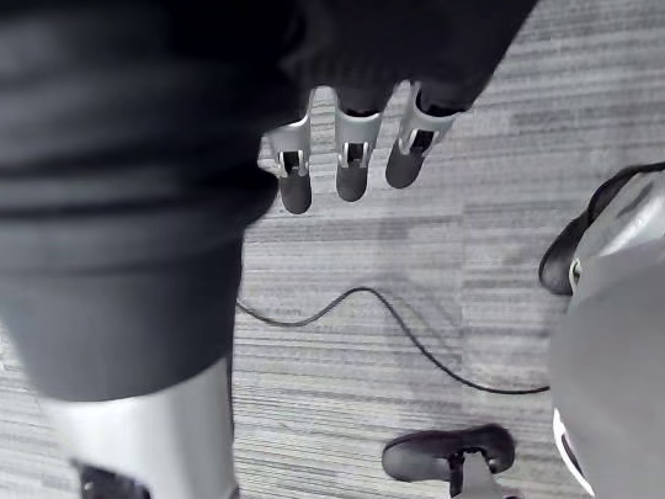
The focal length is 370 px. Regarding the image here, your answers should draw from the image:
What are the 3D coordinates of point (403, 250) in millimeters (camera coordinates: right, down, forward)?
(101, 2, 552)

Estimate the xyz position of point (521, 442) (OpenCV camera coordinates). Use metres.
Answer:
(0.264, 0.272, 0.528)

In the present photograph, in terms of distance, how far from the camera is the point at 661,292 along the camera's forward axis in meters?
0.198

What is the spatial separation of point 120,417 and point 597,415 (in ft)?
0.742

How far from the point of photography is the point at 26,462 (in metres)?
0.687

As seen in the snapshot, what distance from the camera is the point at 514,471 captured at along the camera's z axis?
0.530m

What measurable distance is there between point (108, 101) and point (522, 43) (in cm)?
61.0

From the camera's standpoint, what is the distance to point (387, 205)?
557mm

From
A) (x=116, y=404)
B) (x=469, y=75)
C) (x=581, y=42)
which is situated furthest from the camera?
(x=581, y=42)

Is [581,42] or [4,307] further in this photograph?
[581,42]

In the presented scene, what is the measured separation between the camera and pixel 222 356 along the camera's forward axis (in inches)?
2.76

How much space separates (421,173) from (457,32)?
1.624 ft

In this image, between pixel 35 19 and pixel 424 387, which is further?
pixel 424 387

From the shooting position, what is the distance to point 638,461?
6.87 inches

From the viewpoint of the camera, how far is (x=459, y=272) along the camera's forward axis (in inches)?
21.28

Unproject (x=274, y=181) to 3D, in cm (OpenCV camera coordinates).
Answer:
(-1.0, -1.2, 6.6)

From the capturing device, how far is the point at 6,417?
27.37 inches

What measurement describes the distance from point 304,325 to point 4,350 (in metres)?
0.639

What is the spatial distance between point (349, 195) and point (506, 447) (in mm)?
496

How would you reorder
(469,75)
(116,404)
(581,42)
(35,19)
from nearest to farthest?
(35,19), (116,404), (469,75), (581,42)

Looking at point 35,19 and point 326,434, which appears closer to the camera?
point 35,19

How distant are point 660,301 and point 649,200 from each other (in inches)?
5.55

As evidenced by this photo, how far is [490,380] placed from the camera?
53.5 cm
